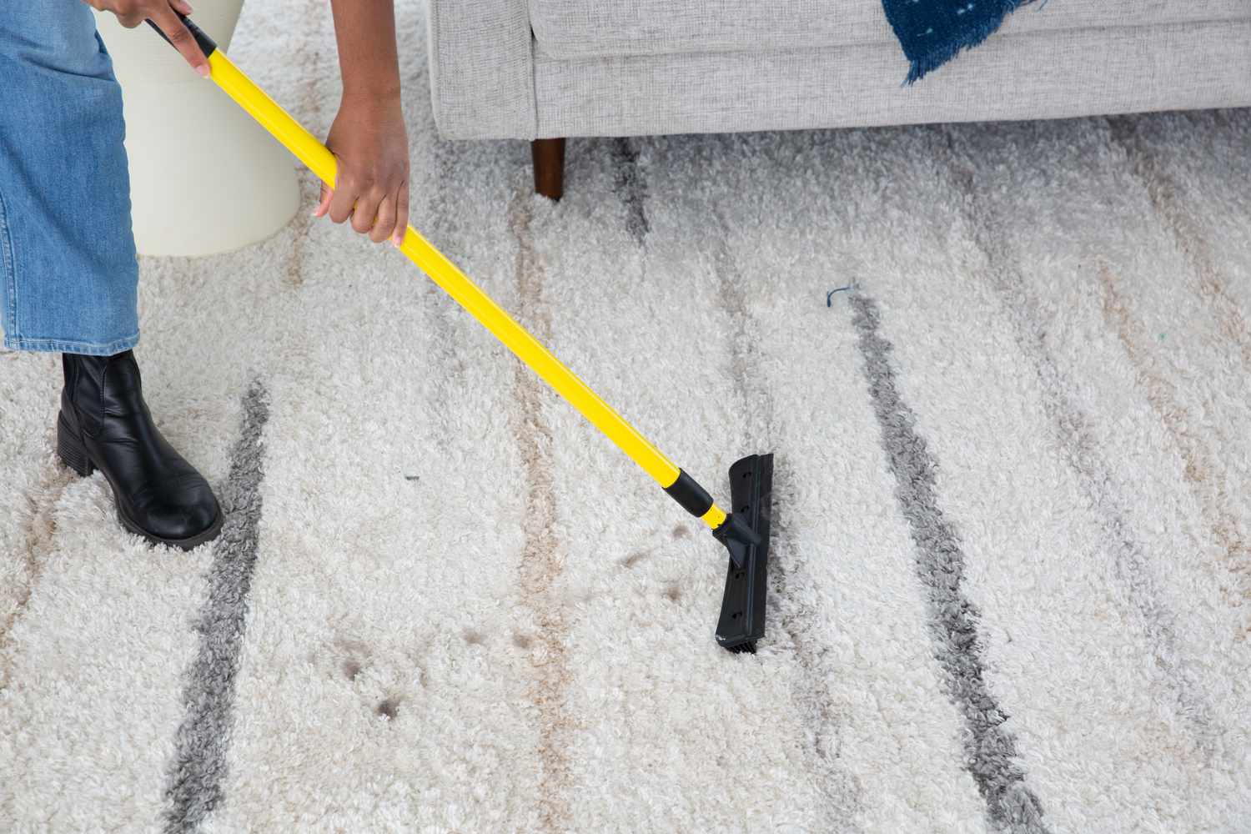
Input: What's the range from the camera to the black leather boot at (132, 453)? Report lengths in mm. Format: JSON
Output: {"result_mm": 2538}
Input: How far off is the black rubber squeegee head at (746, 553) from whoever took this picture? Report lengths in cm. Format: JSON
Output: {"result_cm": 247}
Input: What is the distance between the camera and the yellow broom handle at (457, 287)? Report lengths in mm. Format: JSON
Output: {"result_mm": 2284}
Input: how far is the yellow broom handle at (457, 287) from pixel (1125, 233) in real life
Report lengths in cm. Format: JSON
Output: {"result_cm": 131}
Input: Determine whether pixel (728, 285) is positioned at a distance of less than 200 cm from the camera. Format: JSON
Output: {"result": false}
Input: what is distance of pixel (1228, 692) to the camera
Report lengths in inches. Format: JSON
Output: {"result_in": 93}
